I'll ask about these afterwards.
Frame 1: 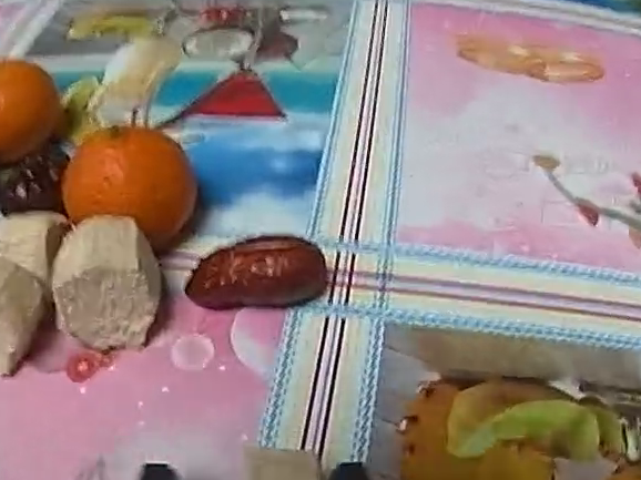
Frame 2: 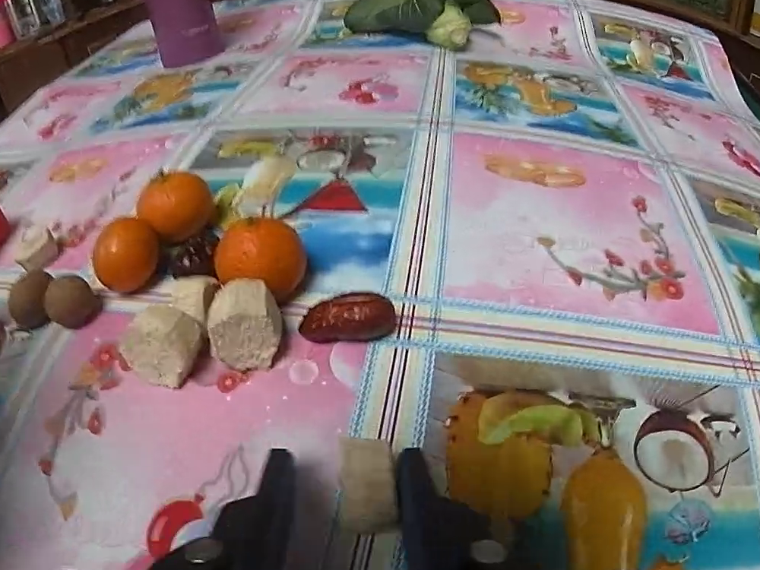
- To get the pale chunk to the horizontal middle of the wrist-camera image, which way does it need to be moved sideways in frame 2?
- right
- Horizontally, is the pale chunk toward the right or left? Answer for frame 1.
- left
